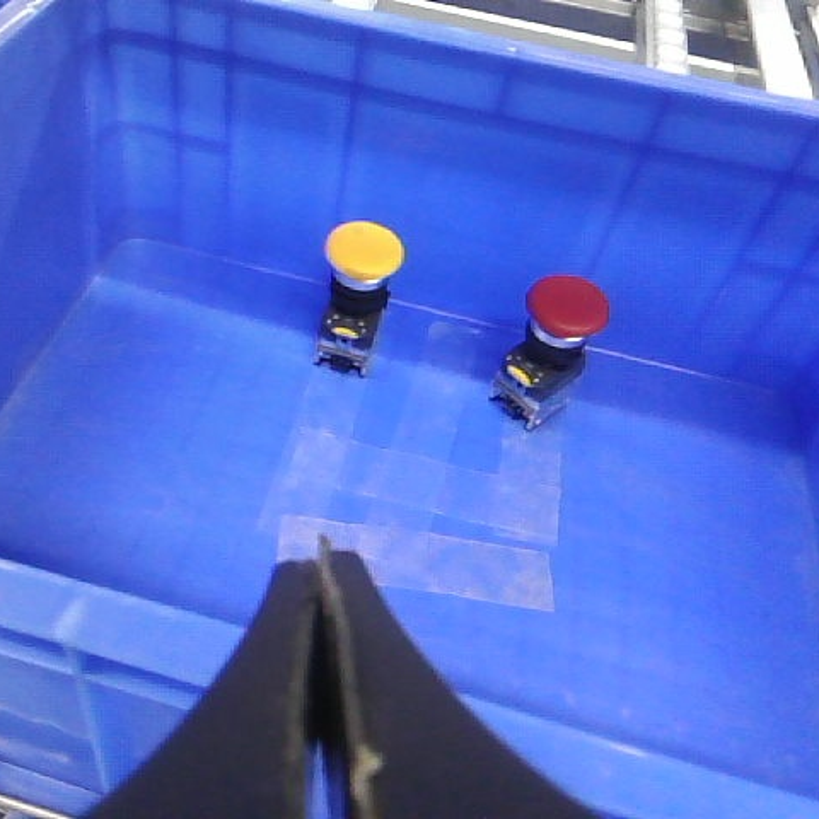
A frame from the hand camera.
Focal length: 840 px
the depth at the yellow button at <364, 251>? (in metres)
0.406 metres
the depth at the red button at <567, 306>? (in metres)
0.395 metres
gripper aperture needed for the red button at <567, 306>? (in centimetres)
3.8 centimetres
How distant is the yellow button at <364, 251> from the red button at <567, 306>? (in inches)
3.9 inches
